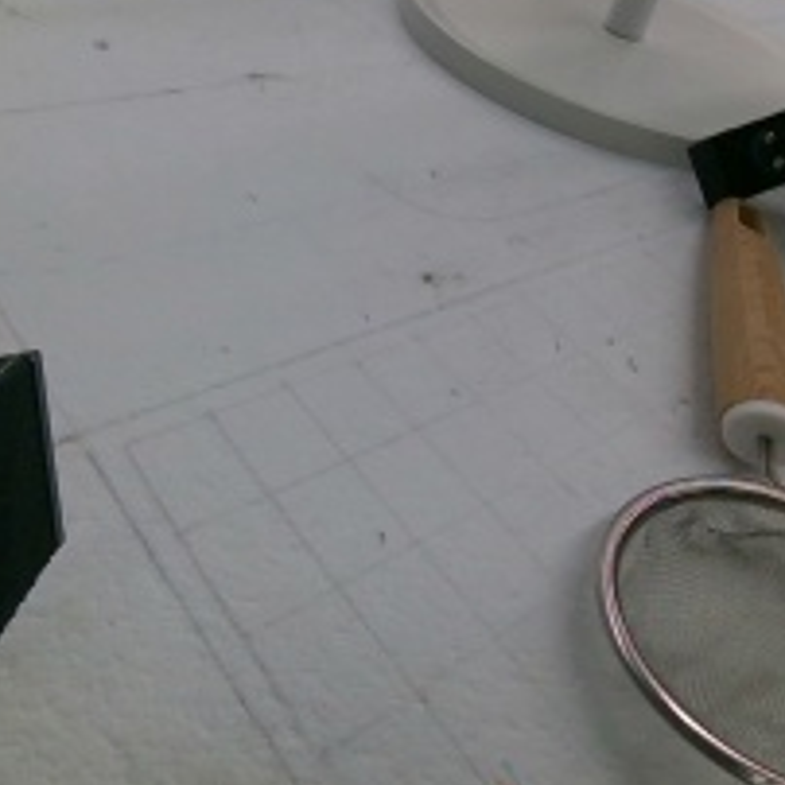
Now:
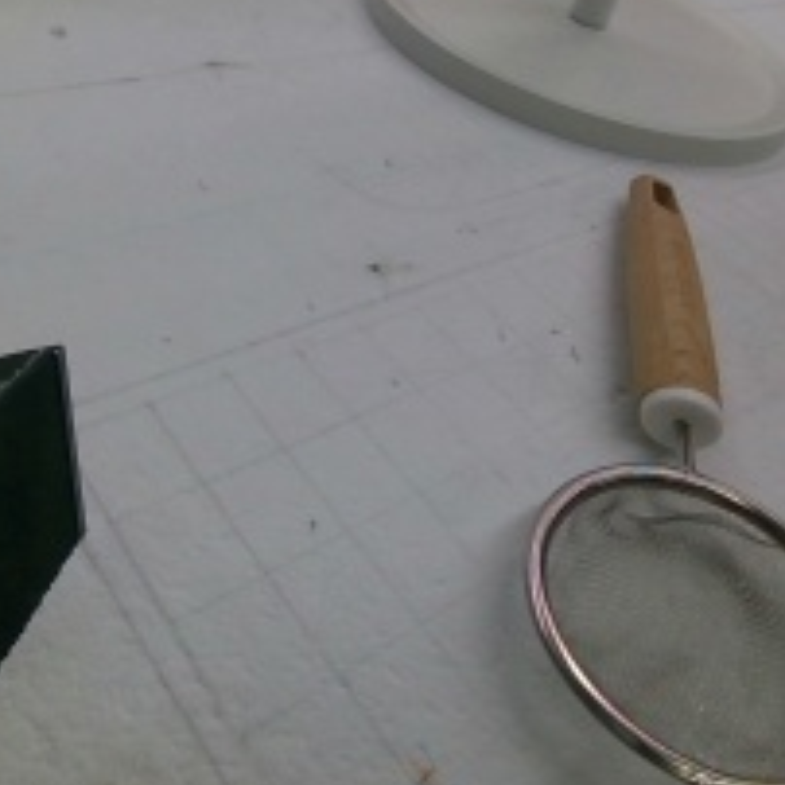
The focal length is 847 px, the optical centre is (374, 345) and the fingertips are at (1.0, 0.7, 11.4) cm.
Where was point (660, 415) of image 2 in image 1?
[742, 430]
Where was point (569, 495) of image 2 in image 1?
[641, 507]
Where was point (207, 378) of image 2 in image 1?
[267, 388]
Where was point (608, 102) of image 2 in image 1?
[646, 113]
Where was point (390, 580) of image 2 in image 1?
[463, 594]
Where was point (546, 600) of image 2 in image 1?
[619, 612]
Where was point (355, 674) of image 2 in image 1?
[433, 690]
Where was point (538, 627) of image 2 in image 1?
[613, 640]
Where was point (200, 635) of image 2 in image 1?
[274, 649]
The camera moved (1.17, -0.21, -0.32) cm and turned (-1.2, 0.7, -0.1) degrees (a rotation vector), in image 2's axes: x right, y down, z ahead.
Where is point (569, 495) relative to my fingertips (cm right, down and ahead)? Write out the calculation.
Same point in image 1: (641, 507)
Lens distortion: small
With the camera's turn undone = (641, 507) rotated by (1.2, -0.7, 0.1) degrees = (628, 489)
Parallax in x = 628 − 569 = 59 px
Pixels from centre = 628 − 374 = 254 px
Depth = (focal length × move right − pixels from centre × move ahead) ÷ parallax = (847 × 1.17 − 254 × (-0.32)) ÷ 59 = (990.99 − (-81.28)) ÷ 59 = 1072.27 ÷ 59 = 18.2 cm
Right of the camera = (x − centre x) × depth ÷ focal length = (569 − 374) × 18.2 ÷ 847 = 4.2 cm
Down from the camera = (y − centre y) × depth ÷ focal length = (495 − 345) × 18.2 ÷ 847 = 3.2 cm
Offset = (right, down, depth) − fingertips = (4.2, 3.2, 18.2) − (1.0, 0.7, 11.4) = (3.2, 2.5, 6.8) cm
Would the fingertips close on that exact spot? no
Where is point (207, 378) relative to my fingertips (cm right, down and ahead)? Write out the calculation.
Same point in image 1: (267, 388)
Lens distortion: small
With the camera's turn undone = (267, 388) rotated by (1.2, -0.7, 0.1) degrees = (257, 370)
Parallax in x = 257 − 207 = 50 px
Pixels from centre = 257 − 374 = -117 px
Depth = (focal length × move right − pixels from centre × move ahead) ÷ parallax = (847 × 1.17 − (-117) × (-0.32)) ÷ 50 = (990.99 − 37.44) ÷ 50 = 953.55 ÷ 50 = 19.1 cm
Right of the camera = (x − centre x) × depth ÷ focal length = (207 − 374) × 19.1 ÷ 847 = -3.8 cm
Down from the camera = (y − centre y) × depth ÷ focal length = (378 − 345) × 19.1 ÷ 847 = 0.7 cm
Offset = (right, down, depth) − fingertips = (-3.8, 0.7, 19.1) − (1.0, 0.7, 11.4) = (-4.8, 0.0, 7.7) cm
Would the fingertips close on that exact spot? no
